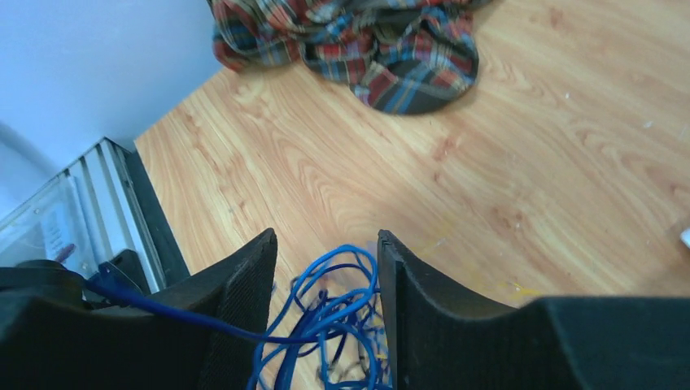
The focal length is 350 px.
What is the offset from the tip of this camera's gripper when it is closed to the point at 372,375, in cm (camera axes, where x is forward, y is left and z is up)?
(11.5, -2.9, -12.0)

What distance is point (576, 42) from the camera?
1.100 feet

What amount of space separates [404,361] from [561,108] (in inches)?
12.43

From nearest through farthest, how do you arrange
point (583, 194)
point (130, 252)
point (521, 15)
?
1. point (583, 194)
2. point (521, 15)
3. point (130, 252)

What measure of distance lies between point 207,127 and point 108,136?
18.6 cm

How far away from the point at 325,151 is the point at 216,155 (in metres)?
0.145

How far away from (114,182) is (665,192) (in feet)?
1.947

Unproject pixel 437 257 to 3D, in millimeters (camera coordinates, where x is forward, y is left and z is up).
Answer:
(297, -81, -55)

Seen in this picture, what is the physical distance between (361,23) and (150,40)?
29.7cm

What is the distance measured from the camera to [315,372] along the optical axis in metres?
0.291

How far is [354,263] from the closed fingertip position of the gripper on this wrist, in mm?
175

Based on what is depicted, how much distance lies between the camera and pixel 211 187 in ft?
1.351

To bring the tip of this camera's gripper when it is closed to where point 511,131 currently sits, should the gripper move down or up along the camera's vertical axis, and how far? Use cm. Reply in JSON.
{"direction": "up", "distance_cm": 7.6}

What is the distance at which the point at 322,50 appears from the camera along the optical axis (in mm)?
401

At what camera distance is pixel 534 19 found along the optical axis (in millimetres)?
361

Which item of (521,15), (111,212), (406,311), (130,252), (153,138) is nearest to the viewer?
(406,311)

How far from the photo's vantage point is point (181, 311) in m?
0.062

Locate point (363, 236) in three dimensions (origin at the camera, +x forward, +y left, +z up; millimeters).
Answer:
(326, -20, -40)

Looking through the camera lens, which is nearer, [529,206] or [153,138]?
[529,206]

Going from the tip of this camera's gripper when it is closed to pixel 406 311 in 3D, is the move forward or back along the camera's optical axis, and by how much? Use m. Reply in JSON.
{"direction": "back", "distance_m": 0.065}

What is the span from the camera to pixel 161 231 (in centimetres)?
42.0

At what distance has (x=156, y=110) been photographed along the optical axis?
20.86 inches

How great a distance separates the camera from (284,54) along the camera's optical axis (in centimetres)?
43.2

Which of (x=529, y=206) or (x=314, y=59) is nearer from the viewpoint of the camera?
(x=529, y=206)

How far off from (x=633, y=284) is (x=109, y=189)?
1.874 feet

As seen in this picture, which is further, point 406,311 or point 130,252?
point 130,252

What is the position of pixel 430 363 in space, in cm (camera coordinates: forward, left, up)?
(6.2, -1.6, -3.1)
